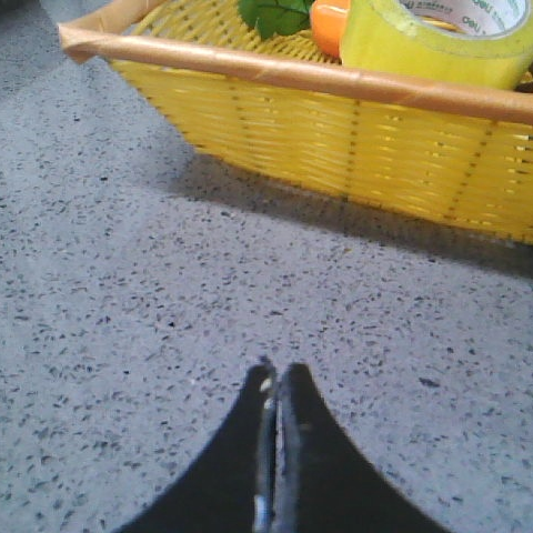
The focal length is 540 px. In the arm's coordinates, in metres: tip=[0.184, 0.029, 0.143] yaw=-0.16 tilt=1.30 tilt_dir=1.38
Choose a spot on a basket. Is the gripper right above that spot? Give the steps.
Basket: pixel (529, 169)
Spot straight below the gripper: (270, 493)
Gap right in the picture ~ 0.087 m
Gap up in the picture ~ 0.090 m
Picture right, in the arm's axes = (cos(yaw), sin(yaw)) = (cos(-0.16), sin(-0.16)) = (0.987, -0.159)
Picture up, in the arm's axes = (-sin(yaw), cos(yaw)) = (0.159, 0.987)
Move = gap right * picture right + gap up * picture up = 0.087 * (0.987, -0.159) + 0.090 * (0.159, 0.987) = (0.100, 0.075) m
Goal = tip + move = (0.184, 0.029) + (0.100, 0.075) = (0.284, 0.104) m
Distance to move = sqrt(0.100**2 + 0.075**2) = 0.125 m
Lined up (within 0.02 m)? 0.125 >= 0.02, so no
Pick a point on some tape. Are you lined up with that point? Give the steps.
Tape: pixel (375, 24)
Spot straight below the gripper: (270, 493)
Gap right in the picture ~ 0.053 m
Gap up in the picture ~ 0.216 m
Picture right, in the arm's axes = (cos(yaw), sin(yaw)) = (cos(-0.16), sin(-0.16)) = (0.987, -0.159)
Picture up, in the arm's axes = (-sin(yaw), cos(yaw)) = (0.159, 0.987)
Move = gap right * picture right + gap up * picture up = 0.053 * (0.987, -0.159) + 0.216 * (0.159, 0.987) = (0.087, 0.205) m
Goal = tip + move = (0.184, 0.029) + (0.087, 0.205) = (0.271, 0.234) m
Distance to move = sqrt(0.087**2 + 0.205**2) = 0.223 m
Lined up (within 0.02 m)? 0.223 >= 0.02, so no
